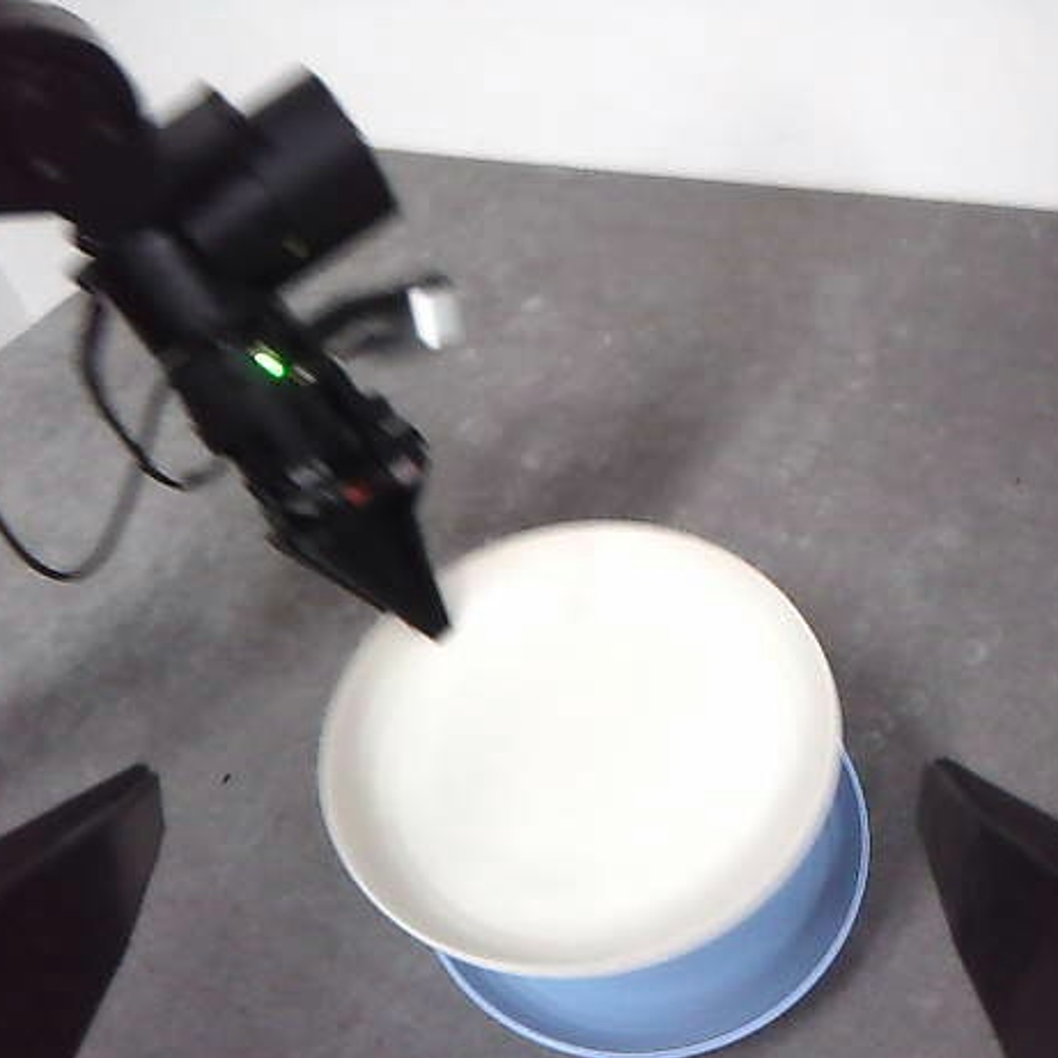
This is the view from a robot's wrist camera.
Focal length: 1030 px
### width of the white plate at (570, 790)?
Roughly 0.187 m

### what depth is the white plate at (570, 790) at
Roughly 0.393 m

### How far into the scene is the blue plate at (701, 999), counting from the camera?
Roughly 0.416 m

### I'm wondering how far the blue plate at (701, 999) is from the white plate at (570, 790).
Roughly 0.106 m

